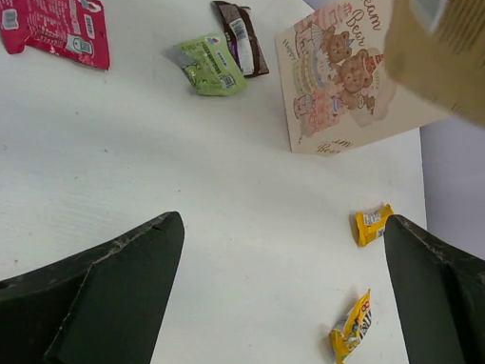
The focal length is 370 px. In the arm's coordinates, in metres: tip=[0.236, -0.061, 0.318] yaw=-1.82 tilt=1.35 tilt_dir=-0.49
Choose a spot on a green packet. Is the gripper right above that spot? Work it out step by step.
Green packet: pixel (205, 61)
Where the gripper would land: (52, 276)
Gap right in the image ~ 0.127 m
Gap up in the image ~ 0.305 m
Image right, in the arm's axes = (cos(yaw), sin(yaw)) = (cos(-1.82), sin(-1.82)) = (-0.247, -0.969)
Image up, in the arm's axes = (-sin(yaw), cos(yaw)) = (0.969, -0.247)
Move = gap right * image right + gap up * image up = 0.127 * (-0.247, -0.969) + 0.305 * (0.969, -0.247) = (0.264, -0.198) m
New position = tip + move = (0.236, -0.061) + (0.264, -0.198) = (0.500, -0.259) m
Length of the move = sqrt(0.264**2 + (-0.198)**2) = 0.330 m
Lined up (within 0.02 m)? 0.330 >= 0.02, so no
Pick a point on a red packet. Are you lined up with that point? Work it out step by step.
Red packet: pixel (48, 18)
Where the gripper would land: (52, 276)
Gap right in the image ~ -0.061 m
Gap up in the image ~ 0.251 m
Image right, in the arm's axes = (cos(yaw), sin(yaw)) = (cos(-1.82), sin(-1.82)) = (-0.247, -0.969)
Image up, in the arm's axes = (-sin(yaw), cos(yaw)) = (0.969, -0.247)
Move = gap right * image right + gap up * image up = -0.061 * (-0.247, -0.969) + 0.251 * (0.969, -0.247) = (0.258, -0.003) m
New position = tip + move = (0.236, -0.061) + (0.258, -0.003) = (0.494, -0.064) m
Length of the move = sqrt(0.258**2 + (-0.003)**2) = 0.258 m
Lined up (within 0.02 m)? 0.258 >= 0.02, so no
